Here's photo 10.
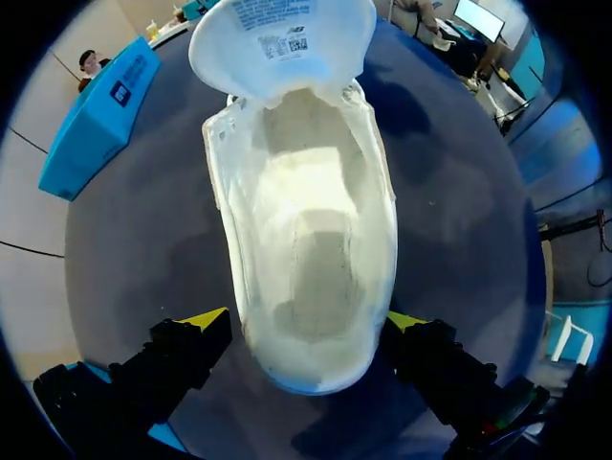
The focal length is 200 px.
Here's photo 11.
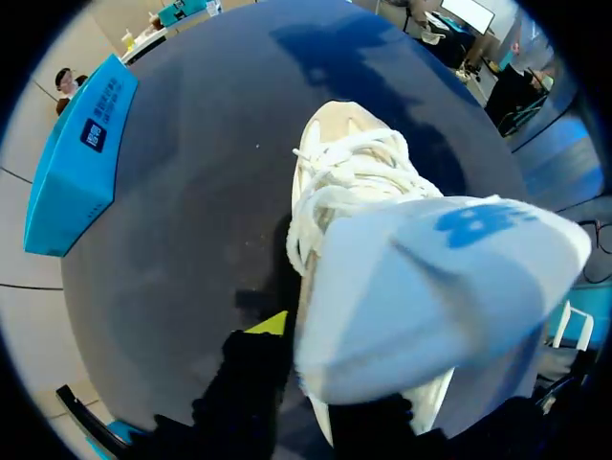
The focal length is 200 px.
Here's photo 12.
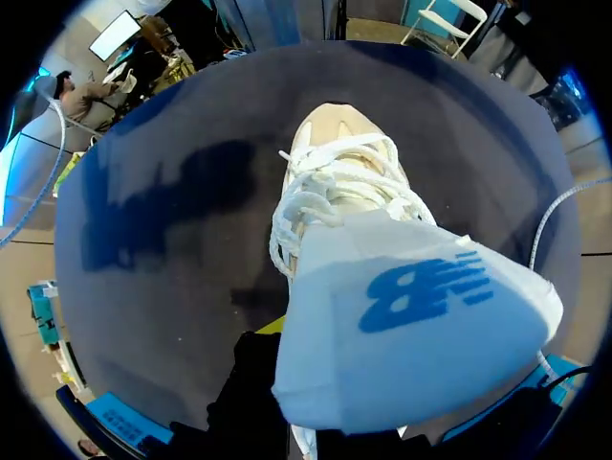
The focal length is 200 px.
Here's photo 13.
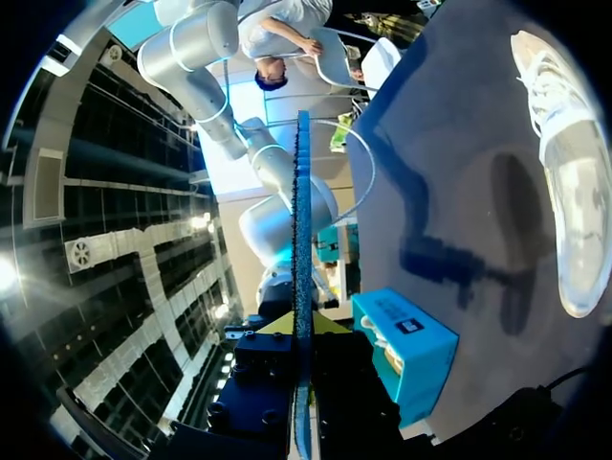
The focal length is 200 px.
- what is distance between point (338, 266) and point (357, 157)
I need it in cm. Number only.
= 112.4
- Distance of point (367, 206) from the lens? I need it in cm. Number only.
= 77.8
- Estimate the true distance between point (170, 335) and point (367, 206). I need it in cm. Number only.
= 510.6
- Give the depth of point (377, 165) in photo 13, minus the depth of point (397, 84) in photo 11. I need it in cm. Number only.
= 42.1
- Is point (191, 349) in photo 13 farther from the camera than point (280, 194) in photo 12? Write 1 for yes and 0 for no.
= 1
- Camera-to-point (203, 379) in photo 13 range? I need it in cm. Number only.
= 422.6
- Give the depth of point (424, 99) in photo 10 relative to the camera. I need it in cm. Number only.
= 20.2
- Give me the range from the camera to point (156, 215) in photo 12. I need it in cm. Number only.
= 20.3
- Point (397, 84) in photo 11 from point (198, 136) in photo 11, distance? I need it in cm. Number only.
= 28.2
